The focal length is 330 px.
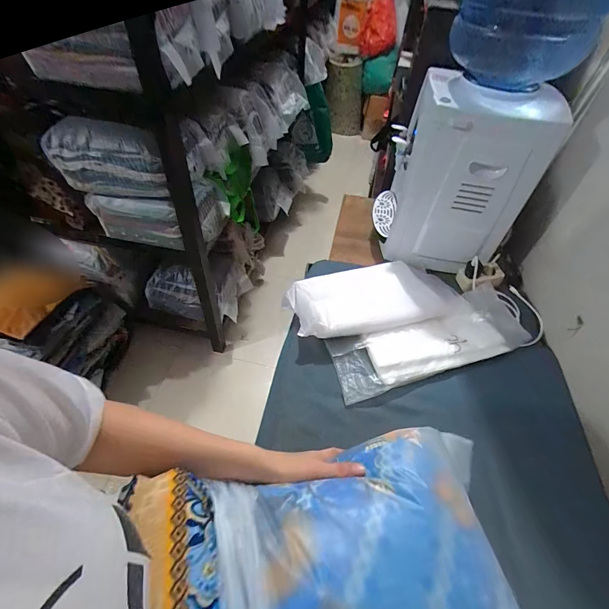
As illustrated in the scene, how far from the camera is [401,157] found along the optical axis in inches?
34.48

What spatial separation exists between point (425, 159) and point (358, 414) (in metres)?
0.609

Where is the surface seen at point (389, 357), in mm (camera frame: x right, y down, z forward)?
(179, 112, 695)

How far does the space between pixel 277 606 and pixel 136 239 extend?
1.129 m

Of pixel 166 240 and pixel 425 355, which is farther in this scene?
pixel 166 240

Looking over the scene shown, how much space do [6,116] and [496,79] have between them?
1325mm

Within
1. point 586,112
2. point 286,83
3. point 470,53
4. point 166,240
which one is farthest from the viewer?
point 286,83

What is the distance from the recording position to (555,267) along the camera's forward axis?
81.5cm

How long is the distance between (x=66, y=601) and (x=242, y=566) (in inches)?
6.69

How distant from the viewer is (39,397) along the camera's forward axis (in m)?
0.269

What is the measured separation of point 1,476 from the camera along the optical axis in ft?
0.604

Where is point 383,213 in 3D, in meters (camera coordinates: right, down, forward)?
(0.249, -0.289, 1.049)

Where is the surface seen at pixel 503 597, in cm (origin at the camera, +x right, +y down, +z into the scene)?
(20.5, 30.2, 34.1)

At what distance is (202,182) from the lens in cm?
110.9

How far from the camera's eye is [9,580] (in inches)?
6.41

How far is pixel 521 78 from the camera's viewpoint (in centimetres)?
68.4

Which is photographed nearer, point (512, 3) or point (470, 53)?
point (512, 3)

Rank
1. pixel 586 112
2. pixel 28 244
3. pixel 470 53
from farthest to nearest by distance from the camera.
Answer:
pixel 28 244 → pixel 586 112 → pixel 470 53

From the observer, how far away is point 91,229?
1.171 m

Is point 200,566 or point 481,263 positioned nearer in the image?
point 200,566

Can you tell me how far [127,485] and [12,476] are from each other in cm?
17.1

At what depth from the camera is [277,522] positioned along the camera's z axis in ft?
1.115

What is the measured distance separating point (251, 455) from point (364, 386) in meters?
0.310
